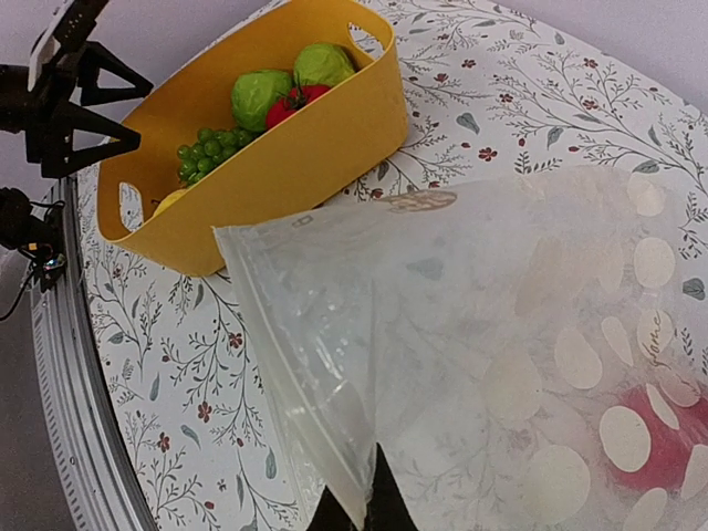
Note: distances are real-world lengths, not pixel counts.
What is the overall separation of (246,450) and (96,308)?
30.1cm

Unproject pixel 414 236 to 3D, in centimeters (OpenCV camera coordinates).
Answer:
(4.9, -2.2, 30.9)

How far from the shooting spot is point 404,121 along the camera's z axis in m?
0.326

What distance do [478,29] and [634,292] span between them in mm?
370

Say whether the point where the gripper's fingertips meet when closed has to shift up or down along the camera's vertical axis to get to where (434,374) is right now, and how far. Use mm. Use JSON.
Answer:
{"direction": "down", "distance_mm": 28}

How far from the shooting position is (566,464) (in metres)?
0.203

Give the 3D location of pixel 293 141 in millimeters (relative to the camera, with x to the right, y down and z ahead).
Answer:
(-45, -90, 266)

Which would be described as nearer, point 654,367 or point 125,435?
point 654,367

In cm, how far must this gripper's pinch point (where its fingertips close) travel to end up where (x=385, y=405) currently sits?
17.5

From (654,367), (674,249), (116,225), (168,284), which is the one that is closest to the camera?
(654,367)

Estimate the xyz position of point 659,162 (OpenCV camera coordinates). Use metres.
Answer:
(0.283, -0.094, 0.263)

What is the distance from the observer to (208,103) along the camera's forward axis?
399 mm

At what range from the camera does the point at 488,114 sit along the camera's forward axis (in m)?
0.342

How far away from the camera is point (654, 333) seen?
21.5 centimetres

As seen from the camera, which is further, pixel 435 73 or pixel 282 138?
pixel 435 73

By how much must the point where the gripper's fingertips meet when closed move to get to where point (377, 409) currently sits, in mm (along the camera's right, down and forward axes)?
(15, 54, 167)

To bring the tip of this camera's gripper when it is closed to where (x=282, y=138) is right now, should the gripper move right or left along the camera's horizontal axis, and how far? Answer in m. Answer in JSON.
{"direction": "left", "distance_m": 0.054}

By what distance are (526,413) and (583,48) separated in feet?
1.342

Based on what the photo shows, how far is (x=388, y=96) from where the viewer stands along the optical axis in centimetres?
28.4

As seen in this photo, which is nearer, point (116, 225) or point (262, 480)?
point (262, 480)

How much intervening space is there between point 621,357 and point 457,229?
16.5 cm

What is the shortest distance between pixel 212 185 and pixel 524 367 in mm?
259

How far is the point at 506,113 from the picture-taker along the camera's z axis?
33.6 centimetres

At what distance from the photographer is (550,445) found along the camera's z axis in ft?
0.699

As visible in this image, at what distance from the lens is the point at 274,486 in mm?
260

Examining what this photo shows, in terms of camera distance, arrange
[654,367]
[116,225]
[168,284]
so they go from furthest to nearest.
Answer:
[168,284]
[116,225]
[654,367]

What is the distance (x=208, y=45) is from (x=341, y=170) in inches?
23.29
